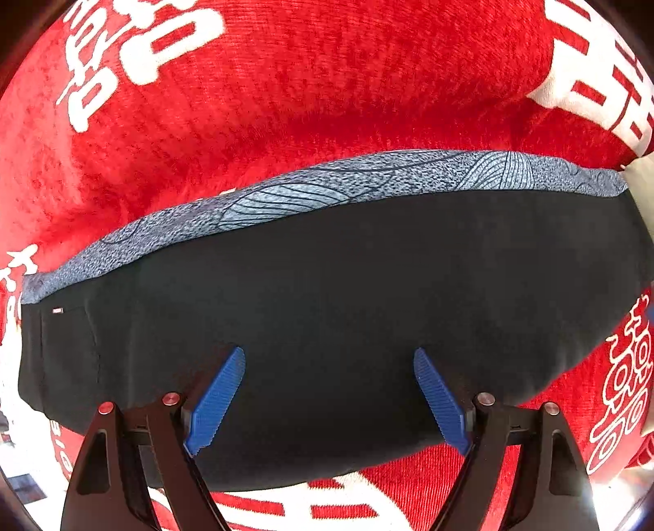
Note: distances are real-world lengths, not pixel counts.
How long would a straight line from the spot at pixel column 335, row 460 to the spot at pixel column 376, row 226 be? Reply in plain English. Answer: Roughly 13.3 cm in a straight line.
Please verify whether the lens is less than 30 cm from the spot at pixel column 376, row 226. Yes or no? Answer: yes
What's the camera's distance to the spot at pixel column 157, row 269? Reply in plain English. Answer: 15.7 cm from the camera.
